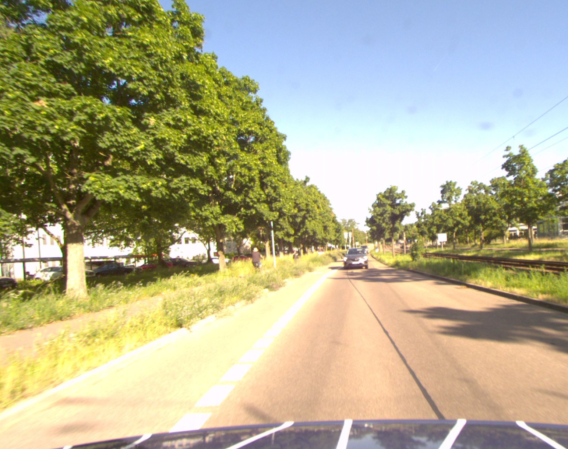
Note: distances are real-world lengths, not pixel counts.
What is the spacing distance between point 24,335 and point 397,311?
335 inches

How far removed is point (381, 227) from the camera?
151ft

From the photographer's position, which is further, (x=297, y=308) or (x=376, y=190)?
(x=376, y=190)

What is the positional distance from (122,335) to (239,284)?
5249mm

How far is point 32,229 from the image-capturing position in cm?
1622

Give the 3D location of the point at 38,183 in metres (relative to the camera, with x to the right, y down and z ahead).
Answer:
(-8.52, -1.38, 14.20)

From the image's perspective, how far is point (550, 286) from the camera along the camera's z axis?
704 centimetres

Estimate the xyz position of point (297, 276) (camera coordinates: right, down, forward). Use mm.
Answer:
(952, 3064, 19424)

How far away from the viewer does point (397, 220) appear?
32.6 meters

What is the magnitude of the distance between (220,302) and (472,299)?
723 centimetres

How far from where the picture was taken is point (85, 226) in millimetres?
12785

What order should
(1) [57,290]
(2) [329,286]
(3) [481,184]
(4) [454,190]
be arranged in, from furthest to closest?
(4) [454,190] → (3) [481,184] → (1) [57,290] → (2) [329,286]

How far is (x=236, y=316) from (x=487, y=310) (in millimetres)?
6475

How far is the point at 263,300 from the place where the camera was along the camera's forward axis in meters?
11.8

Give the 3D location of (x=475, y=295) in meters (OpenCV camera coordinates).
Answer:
(5.96, 2.19, 9.33)

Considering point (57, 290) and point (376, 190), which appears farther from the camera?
point (376, 190)

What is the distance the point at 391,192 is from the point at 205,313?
1078 inches

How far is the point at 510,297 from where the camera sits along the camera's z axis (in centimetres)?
799

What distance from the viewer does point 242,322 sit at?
8.36m

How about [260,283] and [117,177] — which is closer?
[117,177]

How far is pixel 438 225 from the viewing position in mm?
59690

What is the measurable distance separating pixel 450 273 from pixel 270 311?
27.2ft

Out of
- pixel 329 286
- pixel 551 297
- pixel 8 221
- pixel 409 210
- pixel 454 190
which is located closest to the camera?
pixel 551 297
